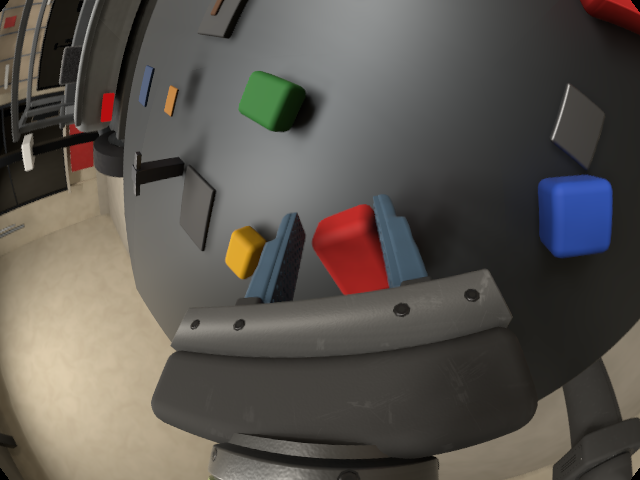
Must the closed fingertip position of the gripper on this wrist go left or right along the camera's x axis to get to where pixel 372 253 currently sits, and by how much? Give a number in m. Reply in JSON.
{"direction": "right", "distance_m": 0.022}

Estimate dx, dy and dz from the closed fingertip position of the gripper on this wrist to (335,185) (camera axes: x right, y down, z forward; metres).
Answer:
(0.002, -0.033, 0.053)

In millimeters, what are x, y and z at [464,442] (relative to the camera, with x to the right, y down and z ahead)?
(29, 41, 29)

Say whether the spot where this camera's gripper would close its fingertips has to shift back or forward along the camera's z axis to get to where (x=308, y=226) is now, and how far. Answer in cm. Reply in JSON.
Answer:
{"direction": "forward", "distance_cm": 8.2}

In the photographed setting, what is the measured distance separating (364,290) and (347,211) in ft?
0.191

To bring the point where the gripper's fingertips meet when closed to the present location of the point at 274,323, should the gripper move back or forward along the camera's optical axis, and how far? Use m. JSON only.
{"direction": "back", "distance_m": 0.085}

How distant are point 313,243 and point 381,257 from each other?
4.6 cm

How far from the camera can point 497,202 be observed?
0.140 meters

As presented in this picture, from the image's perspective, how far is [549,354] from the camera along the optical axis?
0.136m

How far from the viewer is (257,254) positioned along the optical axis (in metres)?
0.257

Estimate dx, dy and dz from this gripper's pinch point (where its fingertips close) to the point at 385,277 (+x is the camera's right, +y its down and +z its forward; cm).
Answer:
(3.4, 4.1, 0.4)

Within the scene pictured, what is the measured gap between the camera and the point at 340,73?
167 mm

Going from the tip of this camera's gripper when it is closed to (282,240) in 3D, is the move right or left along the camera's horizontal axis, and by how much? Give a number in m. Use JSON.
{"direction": "left", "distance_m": 0.032}

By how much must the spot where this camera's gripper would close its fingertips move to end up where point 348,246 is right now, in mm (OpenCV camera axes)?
(6, 19, -5)

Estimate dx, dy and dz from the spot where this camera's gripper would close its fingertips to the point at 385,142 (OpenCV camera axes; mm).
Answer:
(40, -62, 18)

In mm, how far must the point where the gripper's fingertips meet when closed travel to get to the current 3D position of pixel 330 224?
8

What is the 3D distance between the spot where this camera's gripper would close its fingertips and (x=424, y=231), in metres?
0.078

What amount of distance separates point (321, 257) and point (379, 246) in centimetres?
3.9

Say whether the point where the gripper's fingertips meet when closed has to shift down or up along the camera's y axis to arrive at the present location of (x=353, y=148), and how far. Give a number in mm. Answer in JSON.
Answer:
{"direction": "up", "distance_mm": 61}

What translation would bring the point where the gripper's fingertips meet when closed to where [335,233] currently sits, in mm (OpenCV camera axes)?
(-2, 11, -5)
